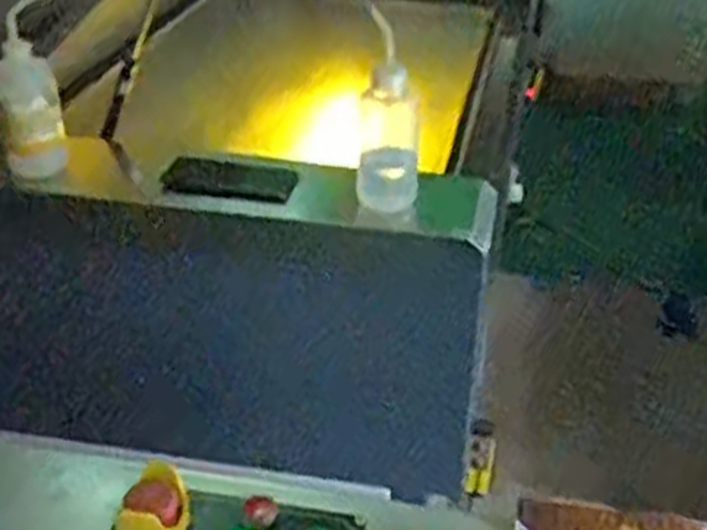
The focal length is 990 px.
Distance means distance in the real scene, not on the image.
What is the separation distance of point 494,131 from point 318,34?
3.001 ft

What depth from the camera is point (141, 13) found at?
1.241 m

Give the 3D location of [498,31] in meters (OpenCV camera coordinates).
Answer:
(0.338, -0.544, 2.306)

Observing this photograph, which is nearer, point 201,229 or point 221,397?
point 201,229

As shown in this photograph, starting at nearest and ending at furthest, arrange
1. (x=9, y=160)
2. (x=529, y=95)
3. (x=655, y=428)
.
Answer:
(x=9, y=160) → (x=655, y=428) → (x=529, y=95)

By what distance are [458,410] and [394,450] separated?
0.126m

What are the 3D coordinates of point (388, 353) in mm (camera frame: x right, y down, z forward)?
(47, 117, 1316)

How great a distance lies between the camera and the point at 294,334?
1.347 m

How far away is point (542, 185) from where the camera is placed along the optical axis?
114.38 inches

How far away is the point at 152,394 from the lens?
146.7cm

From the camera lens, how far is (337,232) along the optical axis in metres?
1.197

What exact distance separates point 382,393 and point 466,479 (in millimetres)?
180

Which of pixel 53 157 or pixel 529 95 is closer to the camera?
pixel 53 157

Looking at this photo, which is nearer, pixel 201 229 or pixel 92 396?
pixel 201 229

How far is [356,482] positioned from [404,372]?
8.46 inches

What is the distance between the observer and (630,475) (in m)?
2.086

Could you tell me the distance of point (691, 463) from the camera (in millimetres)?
1996

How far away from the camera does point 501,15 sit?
2.295 meters

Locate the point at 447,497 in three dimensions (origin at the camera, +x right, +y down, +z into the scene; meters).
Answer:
(0.134, 0.332, 1.421)

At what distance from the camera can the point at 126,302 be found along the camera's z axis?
4.556ft

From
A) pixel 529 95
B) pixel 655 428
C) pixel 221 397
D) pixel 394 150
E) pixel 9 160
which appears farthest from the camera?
pixel 529 95

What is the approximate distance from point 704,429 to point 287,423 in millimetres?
938

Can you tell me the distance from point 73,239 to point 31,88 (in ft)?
0.718
